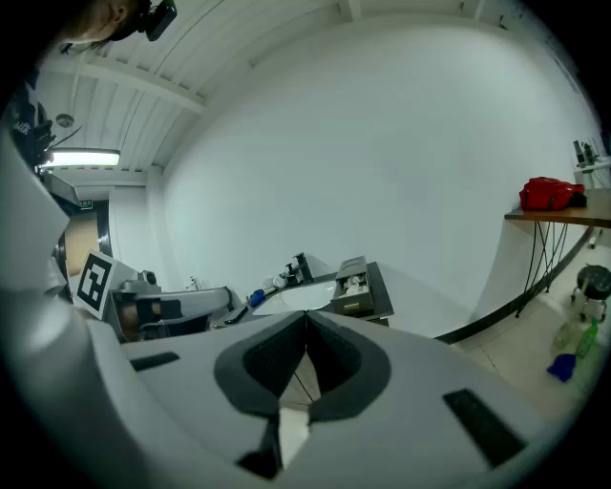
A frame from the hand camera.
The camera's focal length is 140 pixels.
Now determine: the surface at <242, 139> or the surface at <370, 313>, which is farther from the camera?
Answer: surface at <242, 139>
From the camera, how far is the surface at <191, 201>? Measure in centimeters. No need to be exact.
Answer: 123
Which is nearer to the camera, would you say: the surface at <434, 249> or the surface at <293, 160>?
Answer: surface at <434, 249>
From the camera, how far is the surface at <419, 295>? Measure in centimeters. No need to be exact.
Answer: 67
